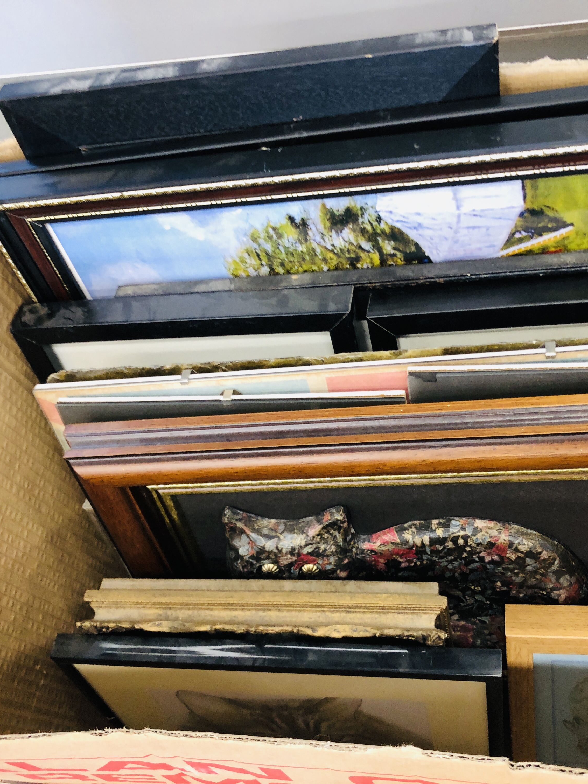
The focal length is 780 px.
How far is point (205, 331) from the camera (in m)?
0.742
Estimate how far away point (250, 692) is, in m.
0.678
